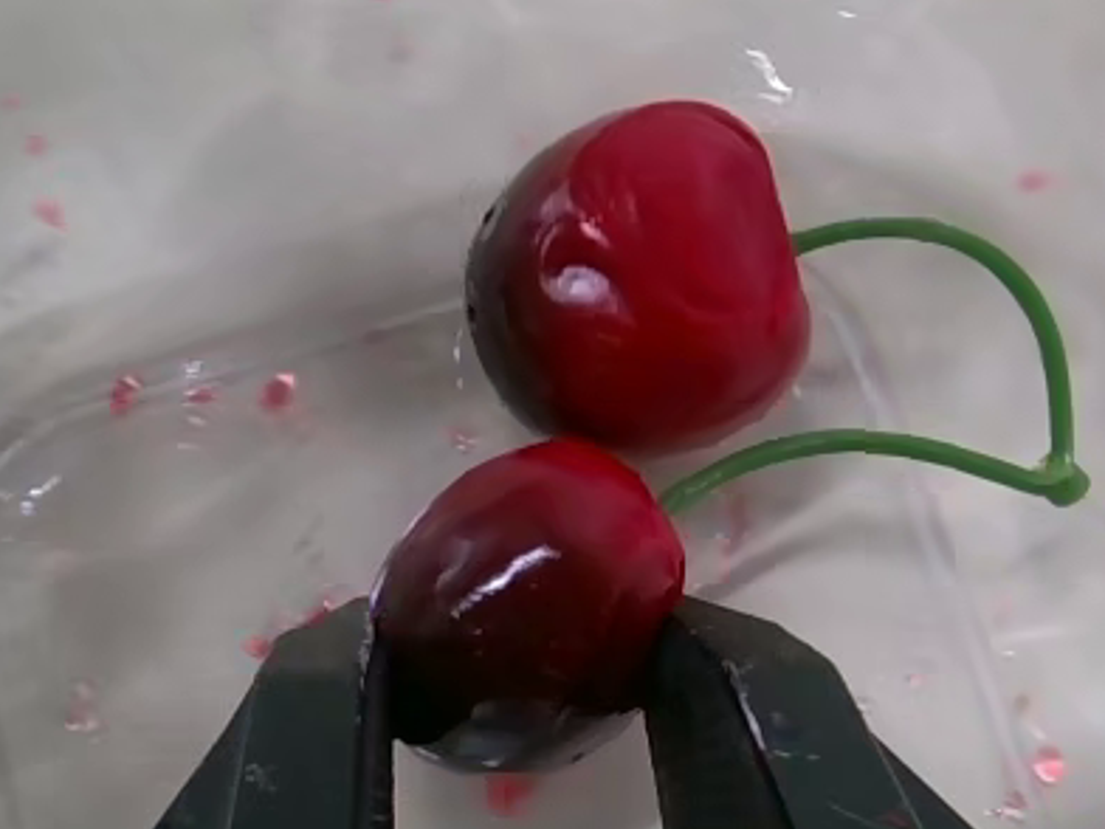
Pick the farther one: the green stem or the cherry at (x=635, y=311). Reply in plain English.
The green stem is the more distant one.
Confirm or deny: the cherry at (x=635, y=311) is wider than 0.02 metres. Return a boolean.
true
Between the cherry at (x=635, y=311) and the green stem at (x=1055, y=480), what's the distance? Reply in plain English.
About 0.055 metres apart.
